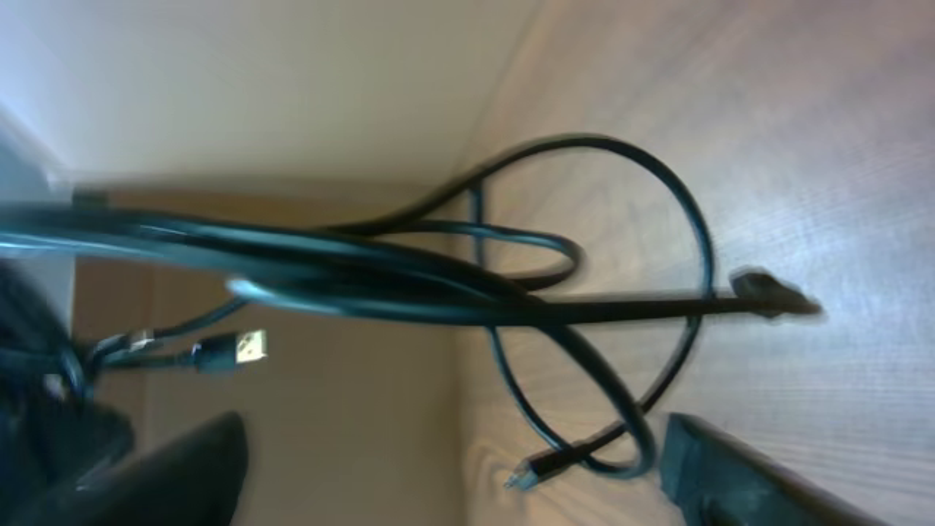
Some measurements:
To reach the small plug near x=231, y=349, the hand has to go left.
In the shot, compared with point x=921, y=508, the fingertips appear higher.
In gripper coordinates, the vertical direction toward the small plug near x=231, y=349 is down.
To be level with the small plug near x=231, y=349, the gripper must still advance 9.5 cm.
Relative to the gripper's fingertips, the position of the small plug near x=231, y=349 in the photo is higher.
